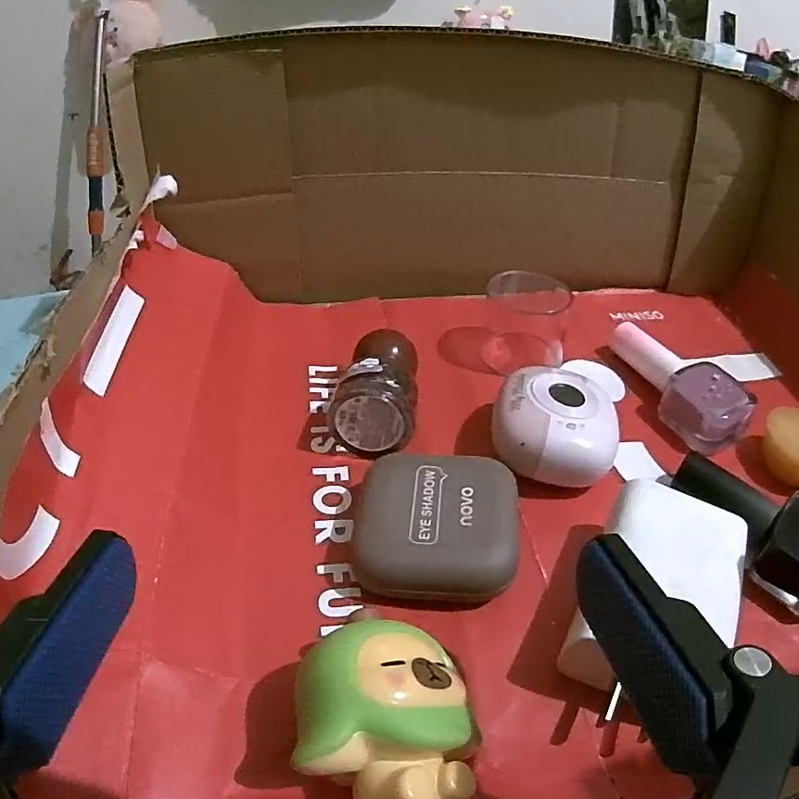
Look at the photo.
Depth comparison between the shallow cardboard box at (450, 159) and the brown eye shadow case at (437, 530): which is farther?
shallow cardboard box

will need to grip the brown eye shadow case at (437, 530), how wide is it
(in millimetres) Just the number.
47

